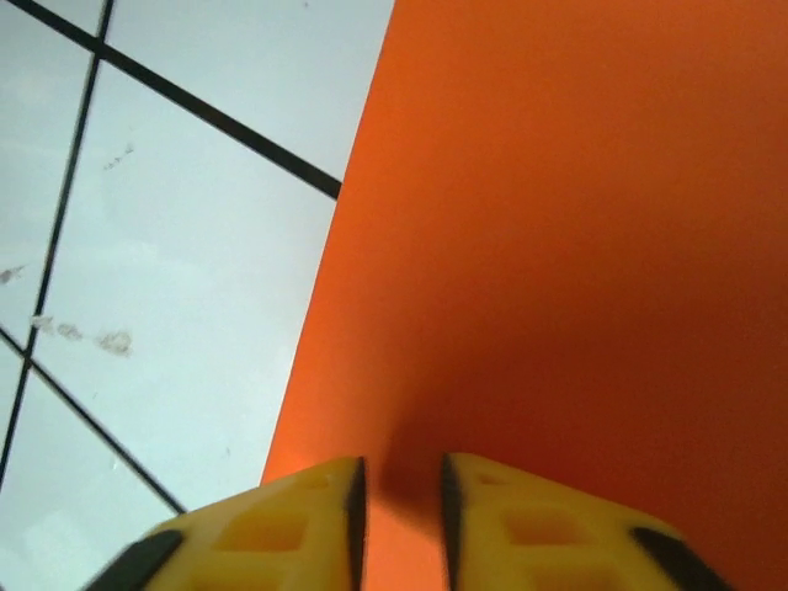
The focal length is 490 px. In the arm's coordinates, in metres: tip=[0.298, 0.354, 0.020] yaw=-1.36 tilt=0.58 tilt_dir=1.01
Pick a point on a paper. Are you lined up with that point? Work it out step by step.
Paper: at (554, 246)
Where the gripper would land: (413, 471)
Error right in the picture ≈ 0.028 m
Error up in the picture ≈ 0.043 m
Picture right, in the arm's axes = (cos(yaw), sin(yaw)) = (cos(-1.36), sin(-1.36)) = (0.209, -0.978)
Picture up, in the arm's axes = (-sin(yaw), cos(yaw)) = (0.978, 0.209)
Move = error right × picture right + error up × picture up = 0.028 × (0.209, -0.978) + 0.043 × (0.978, 0.209) = (0.048, -0.018) m
Target = tip + move = (0.298, 0.354) + (0.048, -0.018) = (0.346, 0.336) m
Distance to move = √(0.048² + (-0.018)²) = 0.051 m
Lined up (within 0.02 m)? 0.051 ≥ 0.02, so no
